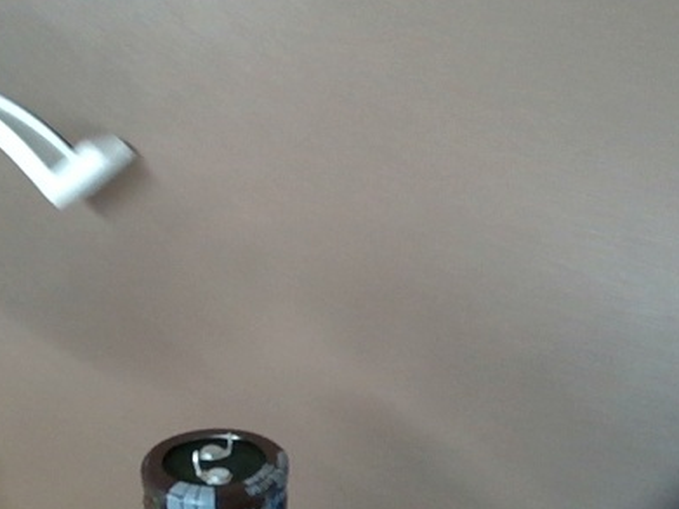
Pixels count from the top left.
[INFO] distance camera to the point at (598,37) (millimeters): 230
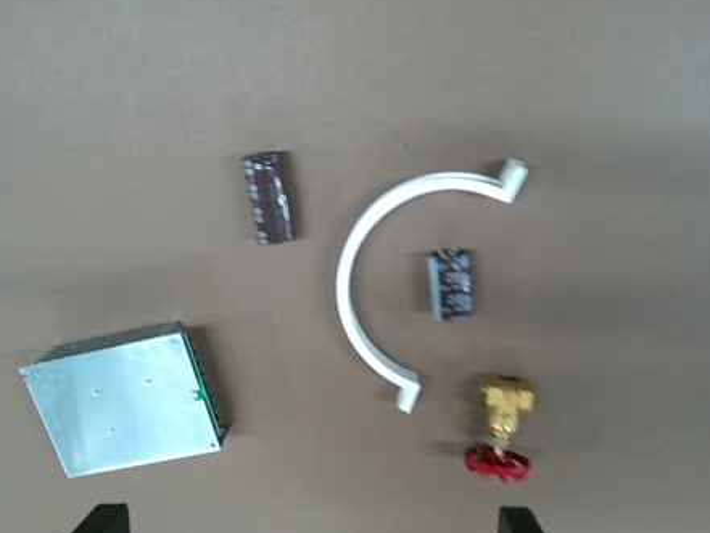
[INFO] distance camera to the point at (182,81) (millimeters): 438
